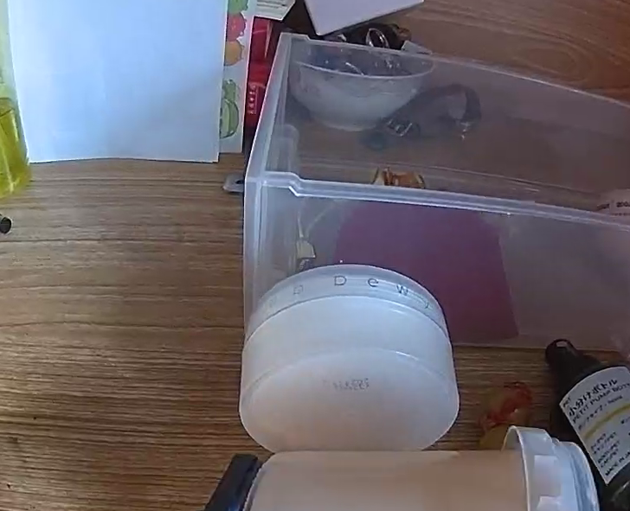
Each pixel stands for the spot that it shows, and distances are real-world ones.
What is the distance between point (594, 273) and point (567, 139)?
0.16 m

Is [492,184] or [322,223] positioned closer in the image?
[322,223]

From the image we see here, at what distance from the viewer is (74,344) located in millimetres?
199

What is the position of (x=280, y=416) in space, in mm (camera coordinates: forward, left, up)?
(137, 10, -42)

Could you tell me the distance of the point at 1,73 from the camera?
25.3cm

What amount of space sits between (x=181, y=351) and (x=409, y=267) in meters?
0.09

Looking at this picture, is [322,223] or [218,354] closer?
[322,223]

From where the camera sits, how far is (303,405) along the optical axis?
13.4 centimetres

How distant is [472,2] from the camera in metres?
0.38

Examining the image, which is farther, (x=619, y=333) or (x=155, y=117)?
(x=155, y=117)

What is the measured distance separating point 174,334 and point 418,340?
11.2 centimetres

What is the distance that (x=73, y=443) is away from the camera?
165 millimetres

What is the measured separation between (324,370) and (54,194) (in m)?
0.23

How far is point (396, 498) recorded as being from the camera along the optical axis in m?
0.09

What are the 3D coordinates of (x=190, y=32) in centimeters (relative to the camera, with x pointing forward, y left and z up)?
(26.7, 7.1, 12.1)

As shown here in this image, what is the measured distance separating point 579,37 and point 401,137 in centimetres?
21.2

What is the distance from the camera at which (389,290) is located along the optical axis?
5.63 inches

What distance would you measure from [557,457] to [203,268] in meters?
0.19

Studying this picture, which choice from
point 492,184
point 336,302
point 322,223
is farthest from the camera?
point 492,184

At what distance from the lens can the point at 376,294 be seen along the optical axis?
0.14m

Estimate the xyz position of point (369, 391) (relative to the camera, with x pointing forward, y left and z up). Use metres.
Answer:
(0.132, -0.014, -0.034)

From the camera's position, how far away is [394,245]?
0.569ft

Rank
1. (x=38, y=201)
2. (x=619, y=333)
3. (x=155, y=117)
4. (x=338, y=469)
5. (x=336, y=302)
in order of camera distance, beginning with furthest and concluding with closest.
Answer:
(x=155, y=117) → (x=38, y=201) → (x=619, y=333) → (x=336, y=302) → (x=338, y=469)
